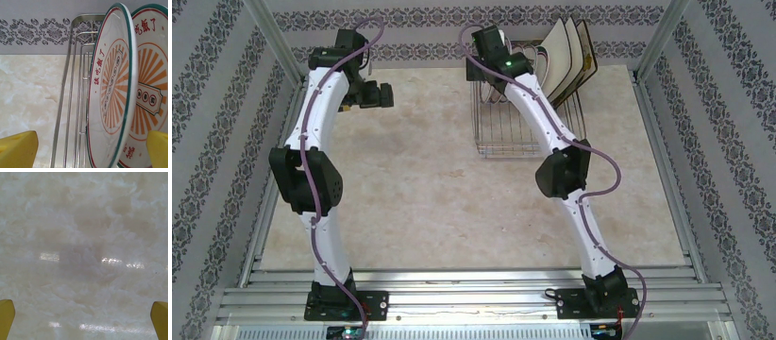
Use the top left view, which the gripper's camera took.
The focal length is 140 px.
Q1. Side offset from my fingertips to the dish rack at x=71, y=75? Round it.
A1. Left: 2 inches

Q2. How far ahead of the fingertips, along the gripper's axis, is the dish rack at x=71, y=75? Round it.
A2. 9 inches

